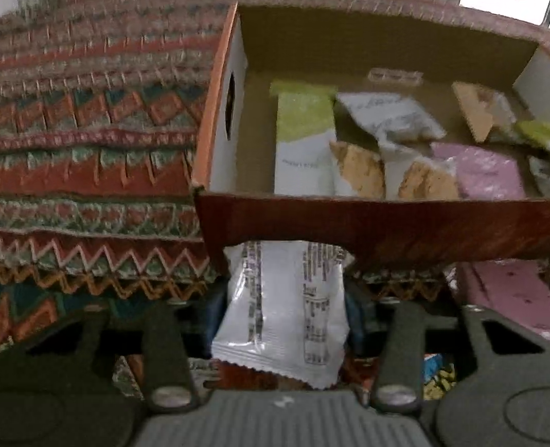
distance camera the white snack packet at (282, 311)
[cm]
roughly 12.2 centimeters

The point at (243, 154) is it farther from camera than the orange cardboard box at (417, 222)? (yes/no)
yes

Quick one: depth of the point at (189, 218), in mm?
roughly 245 millimeters

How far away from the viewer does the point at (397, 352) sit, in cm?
roughly 7.6 centimeters

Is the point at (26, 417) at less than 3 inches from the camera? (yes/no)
yes

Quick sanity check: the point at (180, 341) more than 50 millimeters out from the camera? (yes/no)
yes

